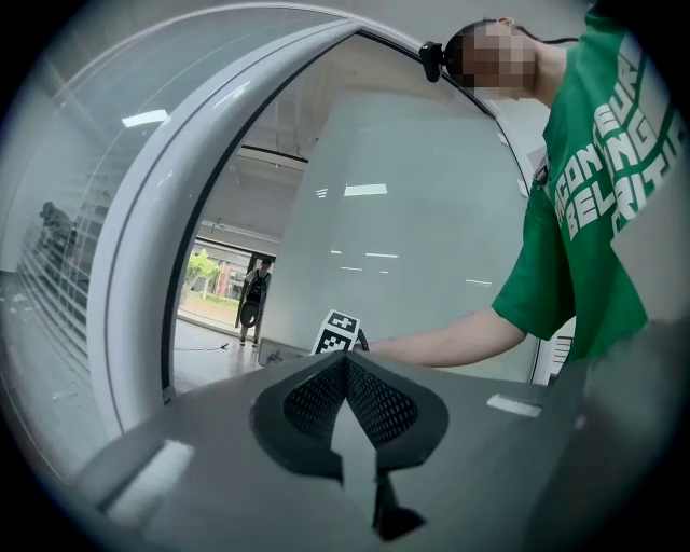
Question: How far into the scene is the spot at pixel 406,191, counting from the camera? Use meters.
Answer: 0.938 m

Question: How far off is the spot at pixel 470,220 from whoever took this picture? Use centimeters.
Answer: 73.3 cm

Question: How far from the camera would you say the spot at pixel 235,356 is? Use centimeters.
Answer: 200.6 cm

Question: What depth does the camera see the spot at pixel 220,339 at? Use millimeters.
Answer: 2311 mm

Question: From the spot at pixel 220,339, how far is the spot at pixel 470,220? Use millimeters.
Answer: 3580 mm

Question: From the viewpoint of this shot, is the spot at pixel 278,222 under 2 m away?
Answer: no

